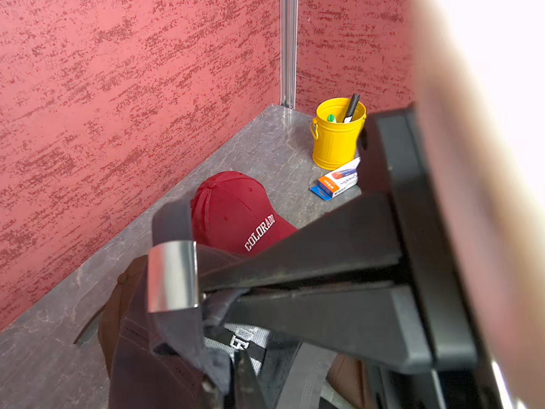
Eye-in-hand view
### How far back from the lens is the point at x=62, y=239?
46.1 centimetres.

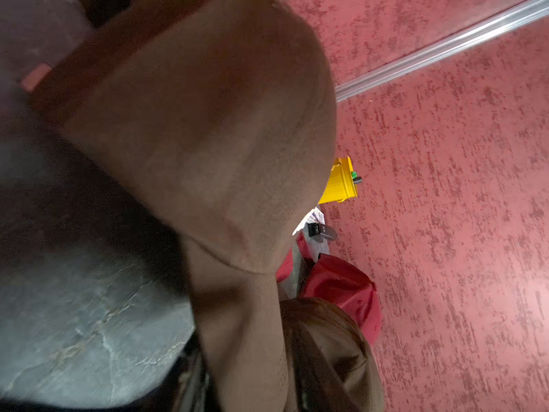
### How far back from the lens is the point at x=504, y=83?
61.8 centimetres.

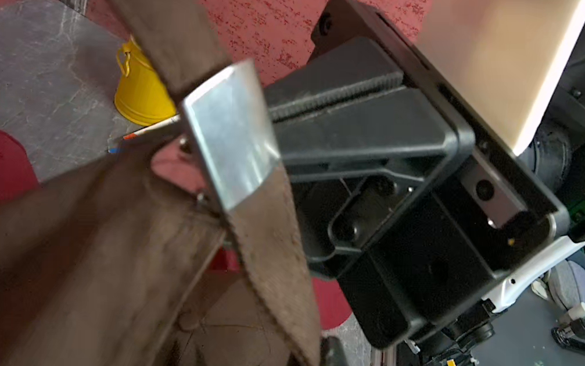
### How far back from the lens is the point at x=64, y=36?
64.9 centimetres.

